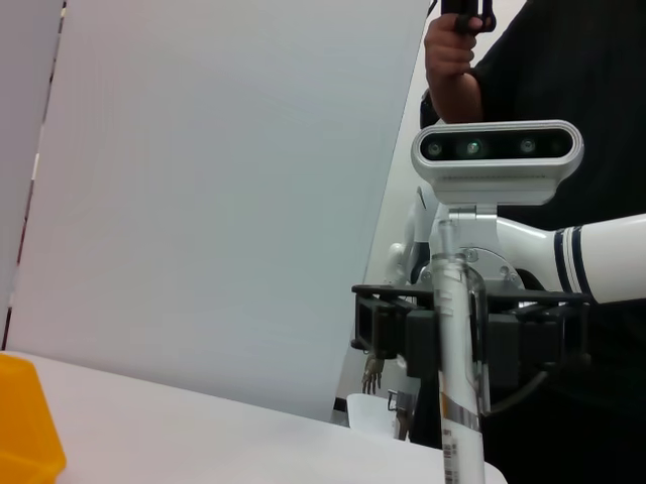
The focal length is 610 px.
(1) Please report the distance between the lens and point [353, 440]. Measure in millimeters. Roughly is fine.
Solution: Its depth is about 692 mm.
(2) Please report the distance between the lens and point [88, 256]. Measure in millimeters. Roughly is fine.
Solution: Its depth is about 731 mm.
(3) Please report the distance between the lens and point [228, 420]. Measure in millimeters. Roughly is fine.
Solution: Its depth is about 667 mm.
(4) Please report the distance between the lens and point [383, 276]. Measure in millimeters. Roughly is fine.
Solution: Its depth is about 2486 mm.
